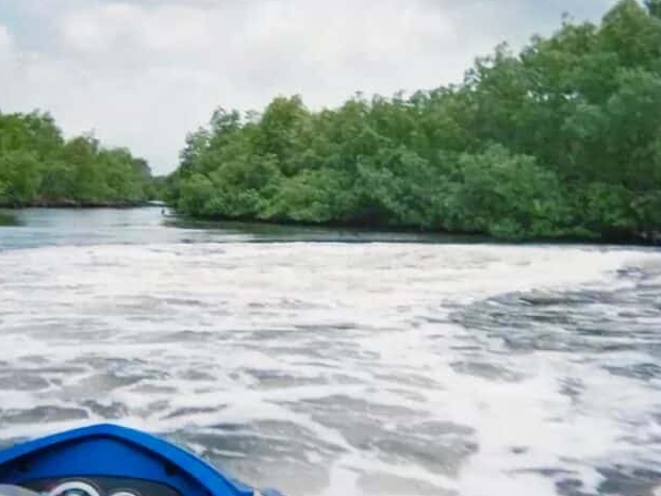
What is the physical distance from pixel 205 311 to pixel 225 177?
34815 mm

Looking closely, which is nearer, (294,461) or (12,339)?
(294,461)

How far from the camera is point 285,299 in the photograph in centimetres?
795

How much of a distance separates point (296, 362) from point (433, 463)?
191 cm

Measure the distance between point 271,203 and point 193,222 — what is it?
546cm

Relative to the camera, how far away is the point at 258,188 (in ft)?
130

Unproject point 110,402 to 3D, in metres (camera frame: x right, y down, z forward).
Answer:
(-1.11, 0.78, 4.00)

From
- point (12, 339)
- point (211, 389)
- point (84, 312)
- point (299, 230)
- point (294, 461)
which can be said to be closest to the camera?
point (294, 461)

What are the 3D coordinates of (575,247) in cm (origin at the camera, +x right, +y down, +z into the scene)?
(529, -1, 1717)

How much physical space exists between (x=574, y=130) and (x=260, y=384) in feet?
65.1

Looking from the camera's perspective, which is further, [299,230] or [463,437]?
[299,230]

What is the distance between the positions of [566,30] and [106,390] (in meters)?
25.5

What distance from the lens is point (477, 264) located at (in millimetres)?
12639

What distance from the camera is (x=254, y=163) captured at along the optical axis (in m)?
40.3

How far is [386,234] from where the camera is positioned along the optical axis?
23.6m

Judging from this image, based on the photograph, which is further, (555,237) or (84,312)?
(555,237)

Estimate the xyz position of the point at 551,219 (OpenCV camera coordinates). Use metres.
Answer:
(6.24, -0.80, 22.39)

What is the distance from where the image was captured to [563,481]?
2993 millimetres

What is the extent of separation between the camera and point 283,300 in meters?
7.86

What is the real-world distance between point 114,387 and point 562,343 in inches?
127

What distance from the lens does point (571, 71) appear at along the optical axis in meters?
24.1

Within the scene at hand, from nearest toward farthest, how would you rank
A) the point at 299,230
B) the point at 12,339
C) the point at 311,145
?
1. the point at 12,339
2. the point at 299,230
3. the point at 311,145

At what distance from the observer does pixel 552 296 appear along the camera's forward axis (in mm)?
8679
